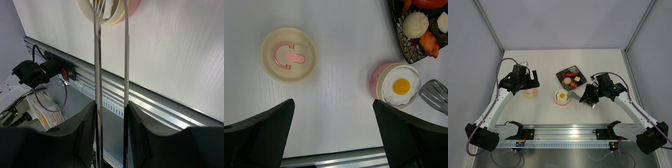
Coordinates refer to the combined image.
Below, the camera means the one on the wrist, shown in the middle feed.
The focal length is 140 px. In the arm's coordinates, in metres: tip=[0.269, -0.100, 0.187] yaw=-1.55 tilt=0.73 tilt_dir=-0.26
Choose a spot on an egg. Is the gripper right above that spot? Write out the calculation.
Egg: at (400, 86)
Spot straight below the gripper: (317, 80)
Offset right in the picture ≈ 0.189 m
Offset up in the picture ≈ -0.009 m
Picture right, in the arm's axes = (cos(yaw), sin(yaw)) = (cos(-1.55), sin(-1.55)) = (0.021, -1.000)
Picture up, in the arm's axes = (-sin(yaw), cos(yaw)) = (1.000, 0.021)
Move = offset right × picture right + offset up × picture up = 0.189 × (0.021, -1.000) + (-0.009) × (1.000, 0.021) = (-0.005, -0.189) m
Goal = tip + move = (0.269, -0.100) + (-0.005, -0.189) = (0.264, -0.289) m
Length of the move = √((-0.005)² + (-0.189)²) = 0.189 m
Lined up (within 0.02 m)? 0.189 ≥ 0.02, so no
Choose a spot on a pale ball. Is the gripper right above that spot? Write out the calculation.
Pale ball: at (416, 23)
Spot straight below the gripper: (317, 80)
Offset right in the picture ≈ 0.219 m
Offset up in the picture ≈ 0.132 m
Picture right, in the arm's axes = (cos(yaw), sin(yaw)) = (cos(-1.55), sin(-1.55)) = (0.021, -1.000)
Picture up, in the arm's axes = (-sin(yaw), cos(yaw)) = (1.000, 0.021)
Move = offset right × picture right + offset up × picture up = 0.219 × (0.021, -1.000) + 0.132 × (1.000, 0.021) = (0.137, -0.216) m
Goal = tip + move = (0.269, -0.100) + (0.137, -0.216) = (0.406, -0.316) m
Length of the move = √(0.137² + (-0.216)²) = 0.256 m
Lined up (within 0.02 m)? 0.256 ≥ 0.02, so no
